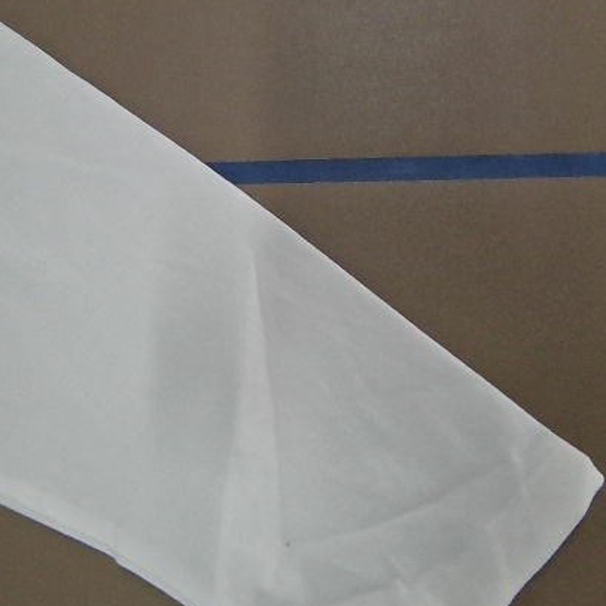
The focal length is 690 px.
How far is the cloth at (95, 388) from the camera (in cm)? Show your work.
Physical span ≈ 15.4 cm
Endpoints: (12, 509), (234, 188)
Span in pixels = √((234 − 12)² + (509 − 188)²) = 390 px
Depth = focal length × physical span / span in pixels = 690 × 15.4 / 390 = 27.2 cm
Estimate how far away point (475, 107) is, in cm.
27.9
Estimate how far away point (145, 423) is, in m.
0.269
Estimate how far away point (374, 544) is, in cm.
25.2
